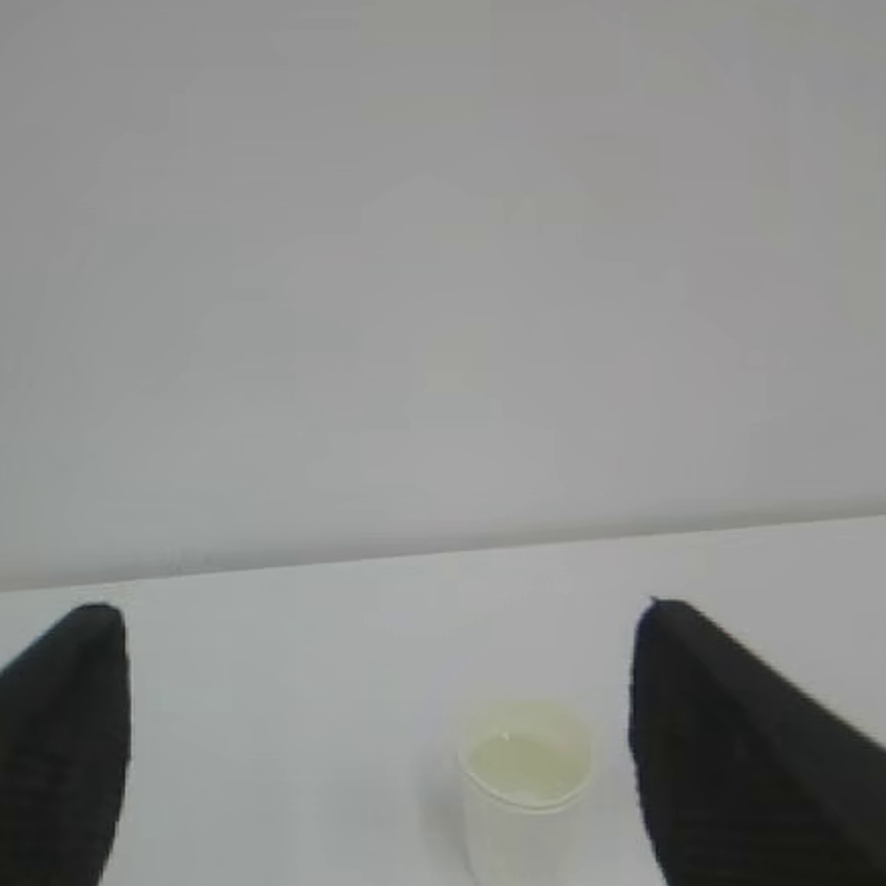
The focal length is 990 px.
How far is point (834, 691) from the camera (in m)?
0.64
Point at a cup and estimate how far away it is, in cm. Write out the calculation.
Pixel: (525, 751)
Endpoints: (463, 801), (578, 801)
Size in the image = 578 − 463 = 115 px
Real size ≈ 5.6 cm
Depth = focal length × real size / size in the image = 990 × 5.6 / 115 = 48.2 cm
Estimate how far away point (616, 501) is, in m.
0.80
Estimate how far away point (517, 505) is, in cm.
79.5
